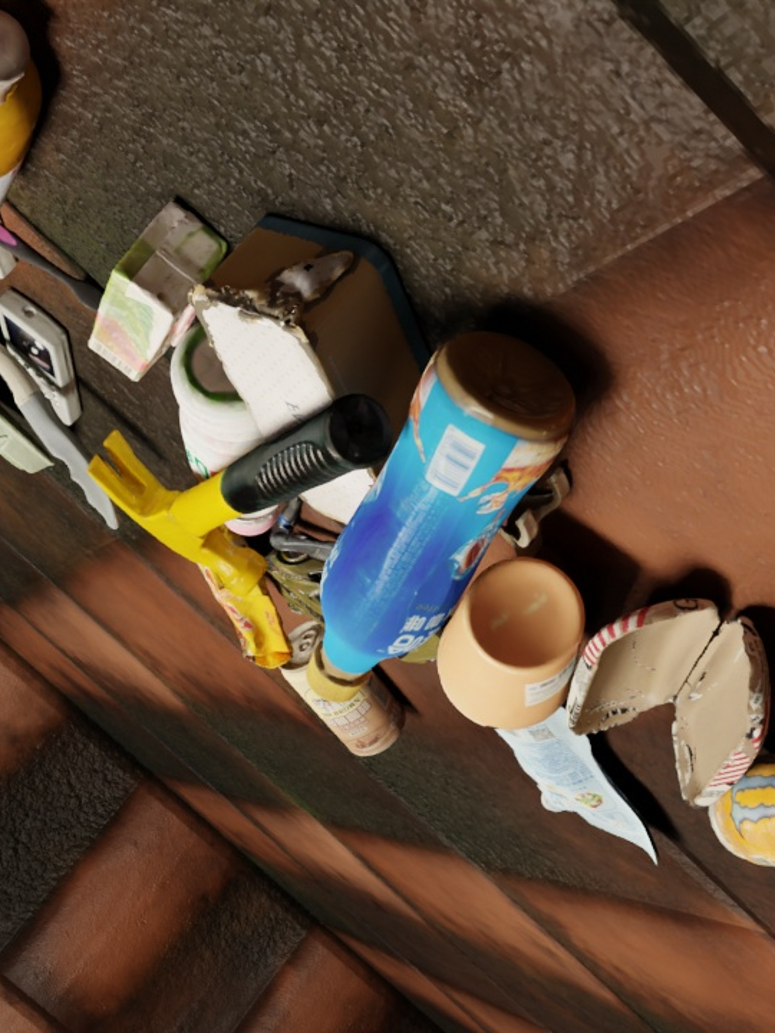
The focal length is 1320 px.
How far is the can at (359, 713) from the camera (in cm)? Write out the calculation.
Edge pixels: (289, 632), (393, 745)
True span across the view ≈ 12.5 cm
Span in the image = √((393 - 289)² + (745 - 632)²) = 154 px
Depth = focal length × true span / span in the image = 1320 × 12.5 / 154 = 107.1 cm
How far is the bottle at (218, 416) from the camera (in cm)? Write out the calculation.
Edge pixels: (172, 349), (271, 528)
True span across the view ≈ 12.1 cm
Span in the image = √((271 - 172)² + (528 - 349)²) = 205 px
Depth = focal length × true span / span in the image = 1320 × 12.1 / 205 = 77.9 cm
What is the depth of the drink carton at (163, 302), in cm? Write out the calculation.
Edge pixels: (194, 214), (106, 361)
True span across the view ≈ 9.3 cm
Span in the image = √((194 - 106)² + (361 - 214)²) = 171 px
Depth = focal length × true span / span in the image = 1320 × 9.3 / 171 = 71.8 cm
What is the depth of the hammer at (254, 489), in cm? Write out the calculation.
Edge pixels: (93, 479), (393, 431)
True span across the view ≈ 15.7 cm
Span in the image = √((393 - 93)² + (479 - 431)²) = 304 px
Depth = focal length × true span / span in the image = 1320 × 15.7 / 304 = 68.2 cm
